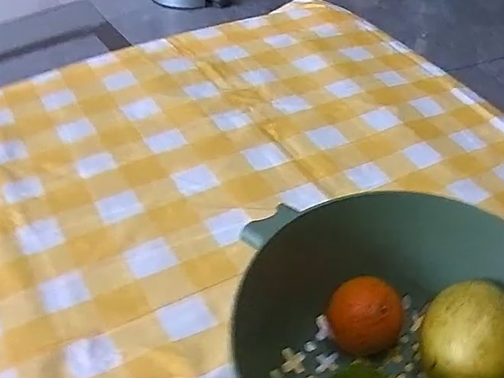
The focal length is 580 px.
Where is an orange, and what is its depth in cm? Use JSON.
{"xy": [365, 312], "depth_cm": 31.2}
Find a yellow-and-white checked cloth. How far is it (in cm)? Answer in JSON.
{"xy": [35, 247], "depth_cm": 37.9}
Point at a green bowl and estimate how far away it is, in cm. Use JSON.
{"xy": [425, 243], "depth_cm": 33.0}
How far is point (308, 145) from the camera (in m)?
0.467
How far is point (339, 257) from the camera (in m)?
0.325
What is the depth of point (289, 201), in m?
0.420
